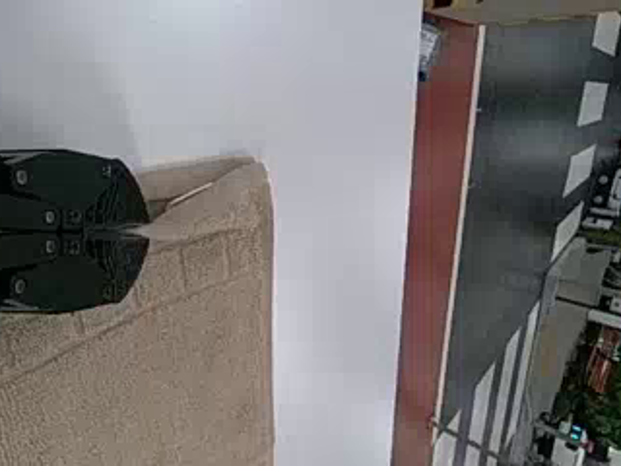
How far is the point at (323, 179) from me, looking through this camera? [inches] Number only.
13.5

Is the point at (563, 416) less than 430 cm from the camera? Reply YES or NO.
NO.

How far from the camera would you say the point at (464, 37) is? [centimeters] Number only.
244.4

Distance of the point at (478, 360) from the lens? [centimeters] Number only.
411.1

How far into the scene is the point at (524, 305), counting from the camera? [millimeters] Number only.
5235

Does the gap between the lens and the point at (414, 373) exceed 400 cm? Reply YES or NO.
NO.

